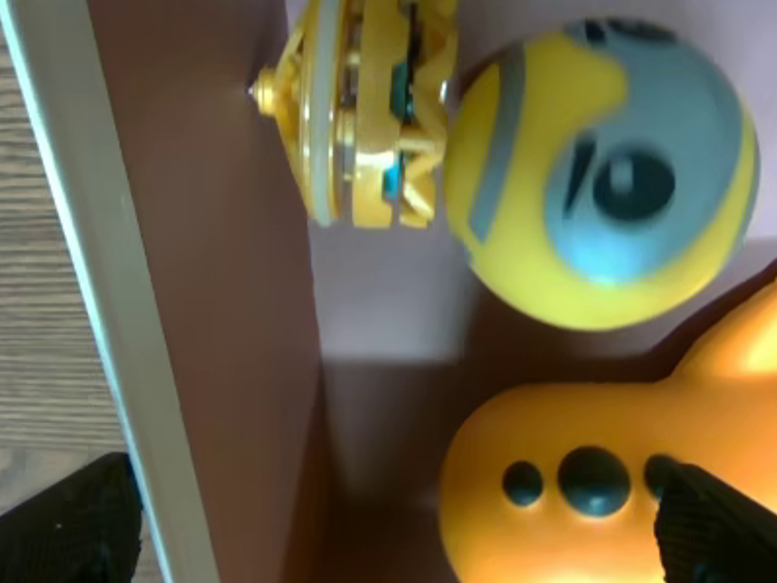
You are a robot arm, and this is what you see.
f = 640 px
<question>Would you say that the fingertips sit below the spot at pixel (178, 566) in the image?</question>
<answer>No.</answer>
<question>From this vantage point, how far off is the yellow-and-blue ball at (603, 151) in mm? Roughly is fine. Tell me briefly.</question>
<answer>Around 103 millimeters.</answer>
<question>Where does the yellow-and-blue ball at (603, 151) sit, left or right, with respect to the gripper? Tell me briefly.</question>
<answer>Right!</answer>
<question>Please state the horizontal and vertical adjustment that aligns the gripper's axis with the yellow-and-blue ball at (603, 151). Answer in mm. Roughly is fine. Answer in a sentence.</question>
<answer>The gripper should go 33 millimeters right and 43 millimeters up.</answer>
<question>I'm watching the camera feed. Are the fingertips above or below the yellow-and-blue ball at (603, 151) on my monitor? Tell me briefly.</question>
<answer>The fingertips appear below the yellow-and-blue ball at (603, 151) in the image.</answer>
